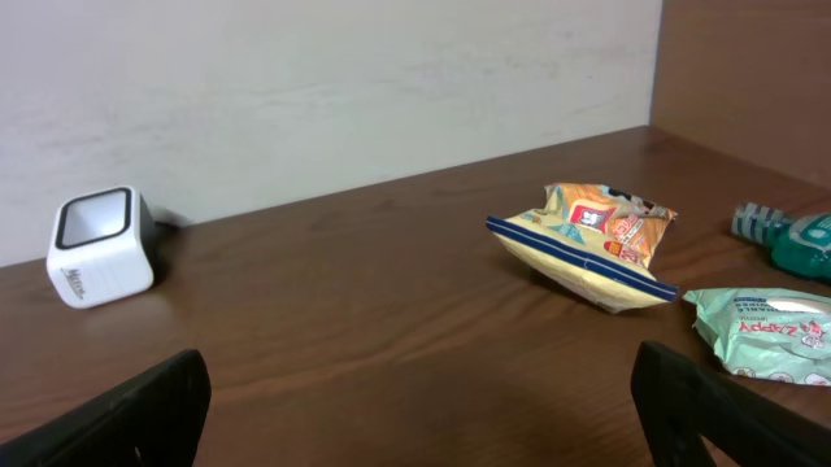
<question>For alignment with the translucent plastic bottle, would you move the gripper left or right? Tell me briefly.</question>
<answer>I'd say right.</answer>
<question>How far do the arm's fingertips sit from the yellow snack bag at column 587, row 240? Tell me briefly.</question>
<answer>About 28.1 cm straight-line.</answer>
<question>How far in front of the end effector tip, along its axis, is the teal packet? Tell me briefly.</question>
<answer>14.7 cm forward.</answer>
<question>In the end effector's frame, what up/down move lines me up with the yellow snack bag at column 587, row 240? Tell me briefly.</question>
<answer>Move 7.5 cm down.</answer>
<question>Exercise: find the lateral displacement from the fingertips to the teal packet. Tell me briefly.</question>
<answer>22.3 cm to the right or so.</answer>
